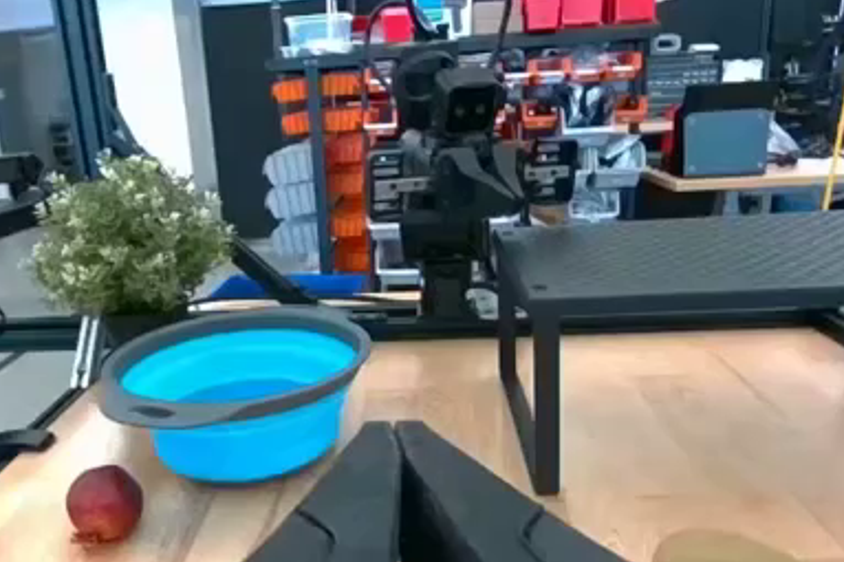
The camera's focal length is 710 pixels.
Q: I'm curious, which is larger in real life, the blue bowl at pixel column 232, row 380 or the fruit at pixel column 104, row 492?
A: blue bowl
Q: In the photo, does the fruit at pixel column 104, row 492 lie right or left of the blue bowl at pixel column 232, row 380?
A: left
Q: Up or down: where is the fruit at pixel column 104, row 492 in the image relative to the blue bowl at pixel column 232, row 380?
A: down
